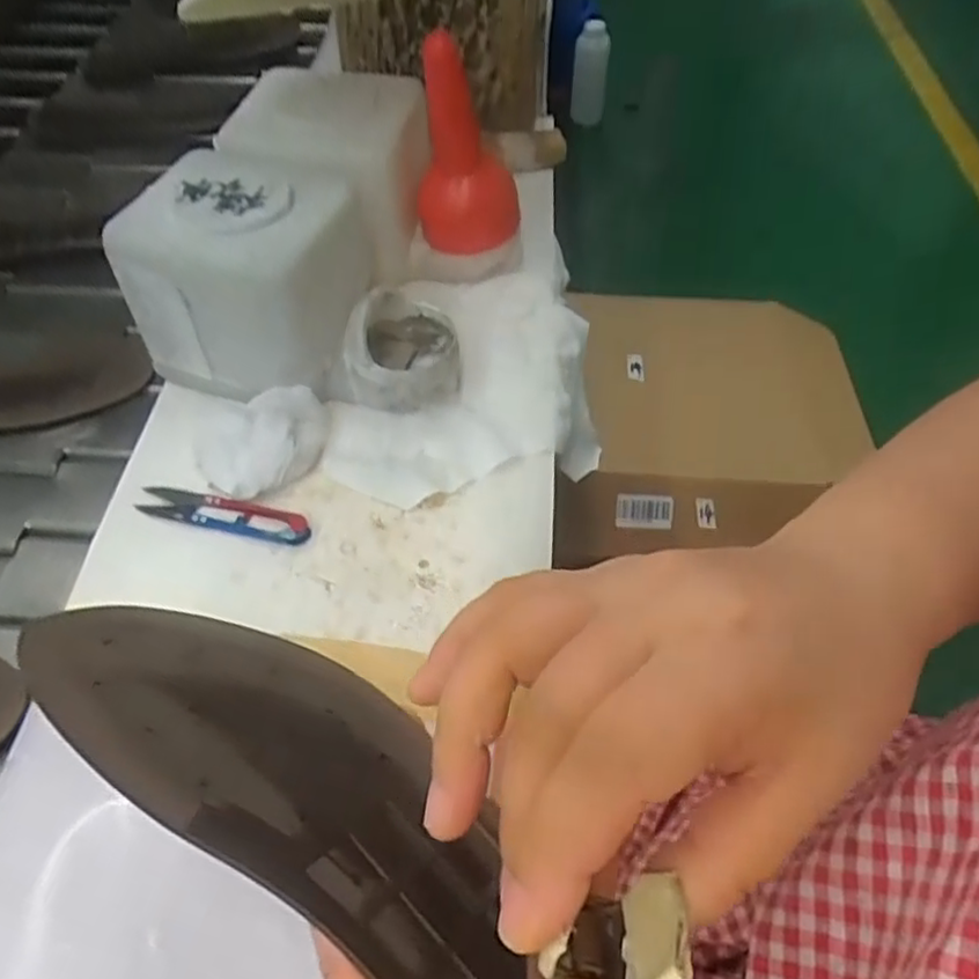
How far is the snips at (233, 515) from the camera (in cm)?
43.7
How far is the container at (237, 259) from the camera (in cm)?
47.6
